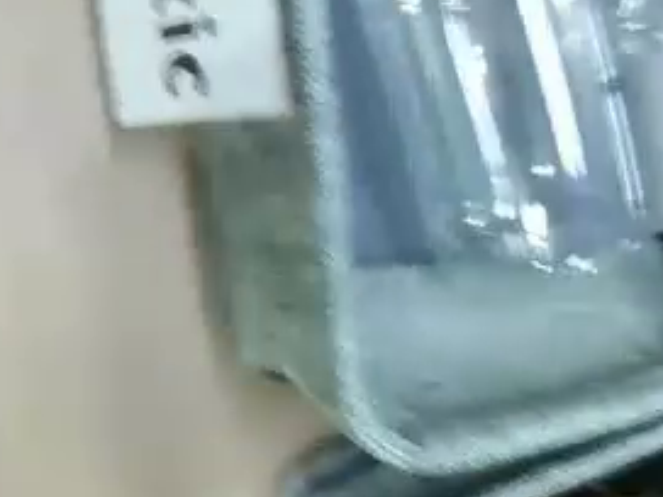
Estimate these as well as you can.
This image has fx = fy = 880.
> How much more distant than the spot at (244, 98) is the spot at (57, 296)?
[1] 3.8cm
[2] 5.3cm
1
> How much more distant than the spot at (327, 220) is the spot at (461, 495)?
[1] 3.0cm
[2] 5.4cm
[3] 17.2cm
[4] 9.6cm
2
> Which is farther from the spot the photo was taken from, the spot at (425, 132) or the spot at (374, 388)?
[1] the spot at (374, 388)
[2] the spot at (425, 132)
2
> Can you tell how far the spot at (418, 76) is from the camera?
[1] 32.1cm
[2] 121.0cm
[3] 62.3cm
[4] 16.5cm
1
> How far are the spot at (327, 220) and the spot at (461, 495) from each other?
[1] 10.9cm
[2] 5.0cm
1
